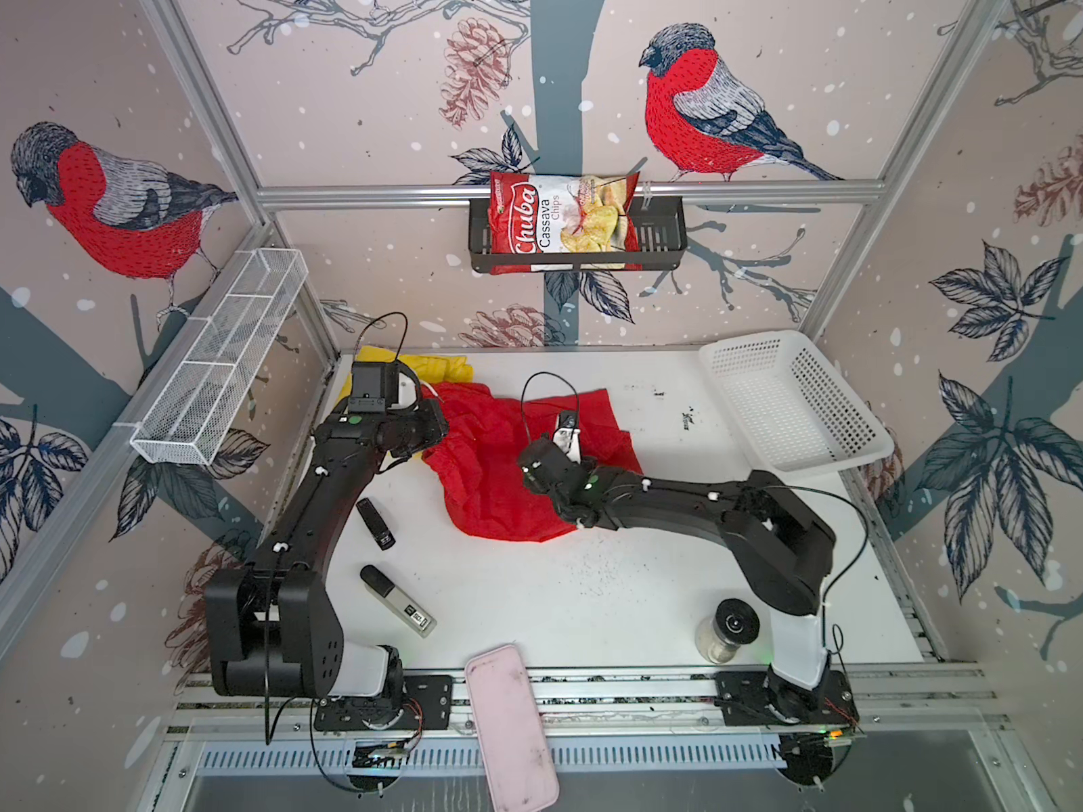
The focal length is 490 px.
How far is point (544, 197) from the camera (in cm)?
88.8
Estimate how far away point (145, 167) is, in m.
0.726
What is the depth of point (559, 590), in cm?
86.0
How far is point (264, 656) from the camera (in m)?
0.429
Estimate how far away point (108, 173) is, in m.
0.665
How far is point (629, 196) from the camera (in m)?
0.901
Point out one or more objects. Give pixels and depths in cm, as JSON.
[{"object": "jar with black lid", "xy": [734, 623], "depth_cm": 71.3}, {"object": "pink silicone case", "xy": [514, 740], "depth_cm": 69.0}, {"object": "grey white remote device", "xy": [416, 616], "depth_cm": 79.8}, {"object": "red cassava chips bag", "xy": [529, 212], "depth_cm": 90.8}]
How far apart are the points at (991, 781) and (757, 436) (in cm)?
61.3
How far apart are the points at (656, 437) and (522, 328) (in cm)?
43.9
